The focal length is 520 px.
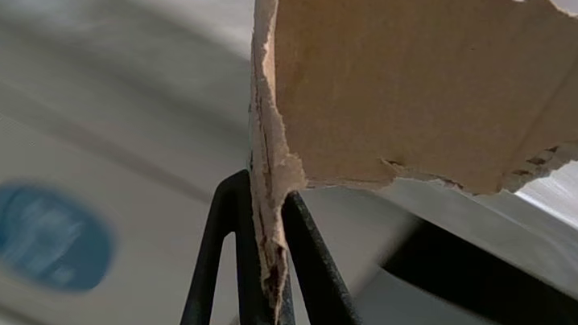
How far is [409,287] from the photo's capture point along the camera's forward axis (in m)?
0.415

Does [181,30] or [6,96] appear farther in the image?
[6,96]

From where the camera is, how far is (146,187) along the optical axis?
1.049 feet

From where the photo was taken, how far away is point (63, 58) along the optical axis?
280 mm

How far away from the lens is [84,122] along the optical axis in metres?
0.298

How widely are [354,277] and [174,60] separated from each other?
0.609 ft

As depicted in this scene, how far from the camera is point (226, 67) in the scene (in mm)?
246

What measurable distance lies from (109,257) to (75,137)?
94 mm

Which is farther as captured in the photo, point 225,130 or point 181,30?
point 225,130

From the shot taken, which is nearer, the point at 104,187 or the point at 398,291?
the point at 104,187

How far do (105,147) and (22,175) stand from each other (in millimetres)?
64

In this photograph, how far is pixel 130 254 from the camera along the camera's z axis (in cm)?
34.8

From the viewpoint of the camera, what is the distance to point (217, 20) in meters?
0.243

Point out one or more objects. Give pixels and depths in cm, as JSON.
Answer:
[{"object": "blue oval sticker", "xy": [45, 236], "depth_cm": 34.0}]

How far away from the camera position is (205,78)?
0.248 metres

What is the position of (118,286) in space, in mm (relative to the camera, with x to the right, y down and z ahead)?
(-125, 91, 363)

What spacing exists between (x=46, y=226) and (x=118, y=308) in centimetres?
8.6

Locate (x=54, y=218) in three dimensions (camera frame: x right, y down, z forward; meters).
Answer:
(-0.159, 0.037, 0.332)
